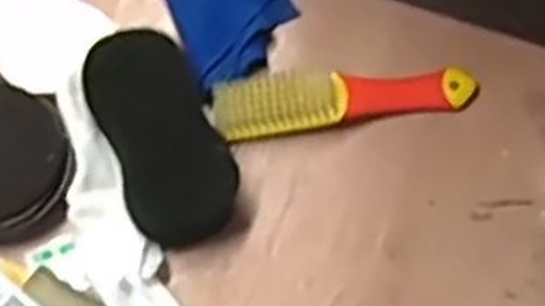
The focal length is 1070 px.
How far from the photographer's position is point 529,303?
0.609 metres

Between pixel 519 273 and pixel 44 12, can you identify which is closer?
pixel 519 273

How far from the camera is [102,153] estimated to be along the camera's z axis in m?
0.636

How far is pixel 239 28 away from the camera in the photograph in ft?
2.187

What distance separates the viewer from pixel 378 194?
25.16 inches

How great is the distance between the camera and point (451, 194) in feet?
2.086

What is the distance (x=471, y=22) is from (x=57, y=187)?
0.274m

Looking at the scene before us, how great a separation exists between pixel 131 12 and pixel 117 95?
74mm

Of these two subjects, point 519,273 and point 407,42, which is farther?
point 407,42

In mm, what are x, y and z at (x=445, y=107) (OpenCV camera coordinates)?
(106, -28, 653)

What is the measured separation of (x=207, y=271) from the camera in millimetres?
635

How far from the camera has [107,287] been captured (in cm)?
61.4

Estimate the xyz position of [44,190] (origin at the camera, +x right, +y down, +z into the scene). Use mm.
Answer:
(-133, 22, 629)

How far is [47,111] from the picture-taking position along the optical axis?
0.642 meters

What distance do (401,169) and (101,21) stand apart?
21.2 cm

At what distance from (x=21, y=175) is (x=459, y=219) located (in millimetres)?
259

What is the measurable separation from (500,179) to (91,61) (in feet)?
0.839

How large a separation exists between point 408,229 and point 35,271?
0.722 feet

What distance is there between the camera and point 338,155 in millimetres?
651

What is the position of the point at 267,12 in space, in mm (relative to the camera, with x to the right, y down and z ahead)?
(-3, -89, 679)
